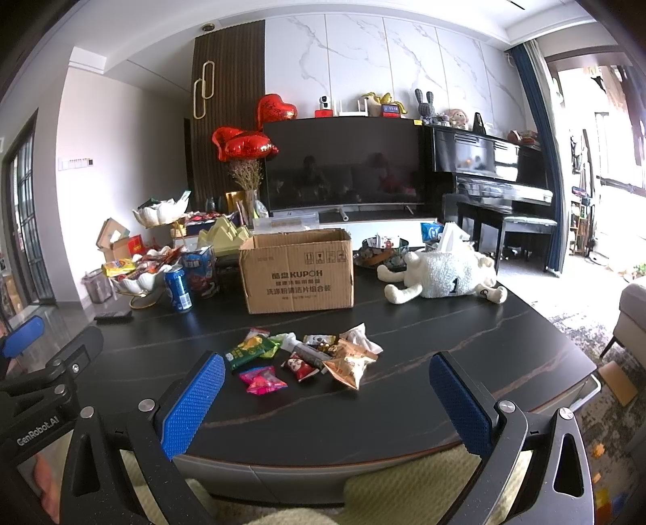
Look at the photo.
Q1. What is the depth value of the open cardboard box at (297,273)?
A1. 497 mm

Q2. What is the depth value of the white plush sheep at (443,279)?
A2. 530 mm

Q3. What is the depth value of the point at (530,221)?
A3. 1403 mm

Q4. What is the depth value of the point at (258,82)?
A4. 1488 mm

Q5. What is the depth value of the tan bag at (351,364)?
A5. 338 mm

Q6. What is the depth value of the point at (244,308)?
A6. 567 mm

